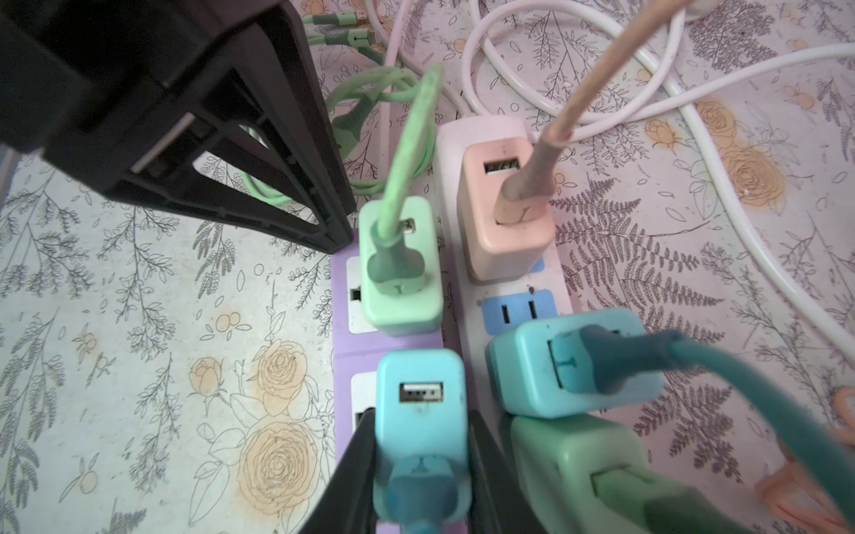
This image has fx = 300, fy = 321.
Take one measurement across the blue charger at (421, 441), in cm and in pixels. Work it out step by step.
Physical size ≈ 2.4 cm
Edges: (376, 441), (467, 441)
Size in pixels = 467 - 376 = 91 px
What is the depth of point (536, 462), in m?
0.092
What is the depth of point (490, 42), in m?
0.211
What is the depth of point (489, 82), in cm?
21.0
